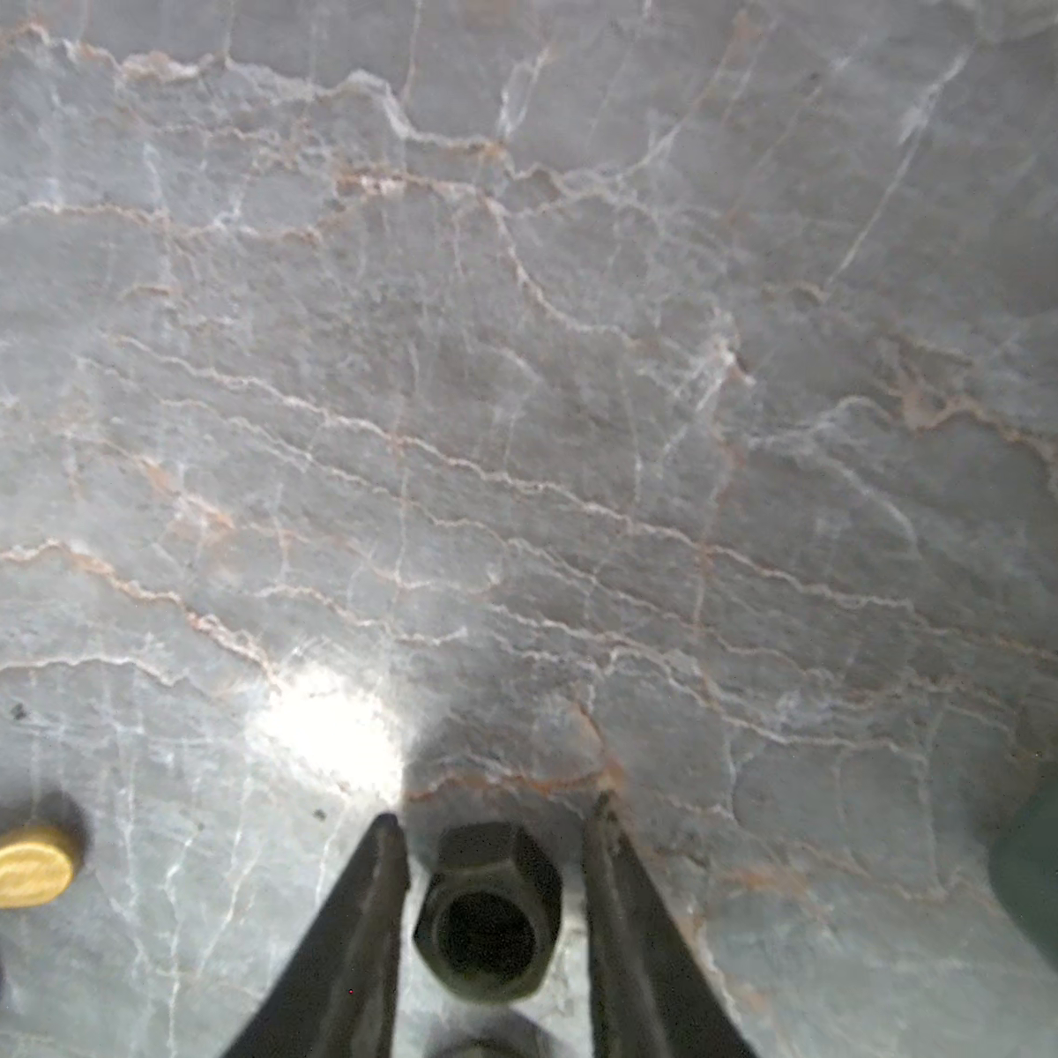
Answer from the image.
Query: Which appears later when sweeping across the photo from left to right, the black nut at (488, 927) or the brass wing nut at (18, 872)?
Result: The black nut.
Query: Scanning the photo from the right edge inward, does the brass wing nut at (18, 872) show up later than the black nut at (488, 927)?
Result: Yes.
